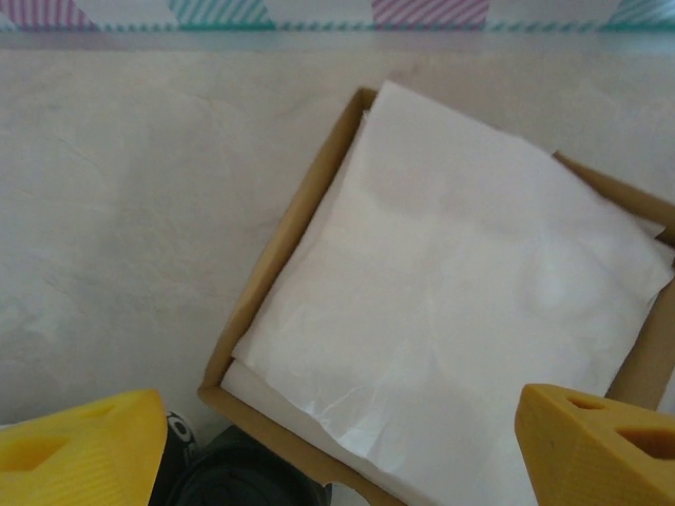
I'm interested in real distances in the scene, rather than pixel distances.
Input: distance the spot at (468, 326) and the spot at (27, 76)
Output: about 43.4 cm
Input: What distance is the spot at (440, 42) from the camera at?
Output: about 33.1 cm
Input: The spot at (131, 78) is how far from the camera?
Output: about 35.7 cm
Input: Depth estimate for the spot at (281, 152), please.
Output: about 32.0 cm
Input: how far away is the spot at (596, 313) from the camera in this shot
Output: about 22.8 cm
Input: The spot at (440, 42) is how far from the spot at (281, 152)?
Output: about 15.6 cm
